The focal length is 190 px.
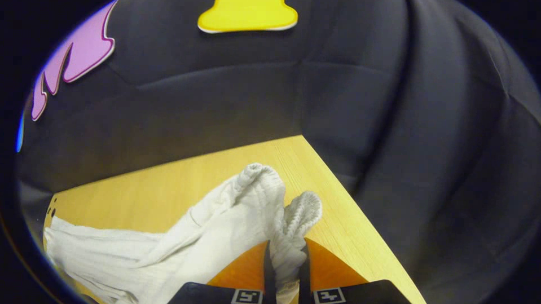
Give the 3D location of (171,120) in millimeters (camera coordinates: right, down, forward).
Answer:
(-204, -76, 329)

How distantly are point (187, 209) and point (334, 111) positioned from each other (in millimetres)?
405

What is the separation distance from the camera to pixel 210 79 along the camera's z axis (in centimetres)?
30.1

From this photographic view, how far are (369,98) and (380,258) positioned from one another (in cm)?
39.0

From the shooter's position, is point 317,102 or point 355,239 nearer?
point 355,239

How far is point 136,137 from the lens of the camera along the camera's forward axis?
318mm

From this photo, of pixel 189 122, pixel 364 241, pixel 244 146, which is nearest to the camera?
pixel 364 241

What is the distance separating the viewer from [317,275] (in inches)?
2.94

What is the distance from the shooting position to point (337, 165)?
0.492m

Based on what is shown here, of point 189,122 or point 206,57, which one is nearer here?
point 206,57

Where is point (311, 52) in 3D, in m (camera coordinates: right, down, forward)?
(0.077, -0.230, 0.307)

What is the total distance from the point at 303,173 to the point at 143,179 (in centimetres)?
36.7

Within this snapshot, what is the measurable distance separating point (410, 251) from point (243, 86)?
643 millimetres

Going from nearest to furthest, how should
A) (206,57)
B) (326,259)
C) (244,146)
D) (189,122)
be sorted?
1. (326,259)
2. (206,57)
3. (189,122)
4. (244,146)

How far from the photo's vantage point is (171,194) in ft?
1.023

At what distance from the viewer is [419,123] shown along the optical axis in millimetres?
298

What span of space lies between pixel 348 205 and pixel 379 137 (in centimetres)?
25.1

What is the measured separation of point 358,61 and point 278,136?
0.289 metres

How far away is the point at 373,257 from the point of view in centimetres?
17.6

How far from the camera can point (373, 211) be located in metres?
0.417

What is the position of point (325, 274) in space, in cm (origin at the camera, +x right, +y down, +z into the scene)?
(2.9, 7.6, 7.5)

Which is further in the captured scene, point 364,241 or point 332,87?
point 332,87

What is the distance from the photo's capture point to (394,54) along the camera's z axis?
318 millimetres
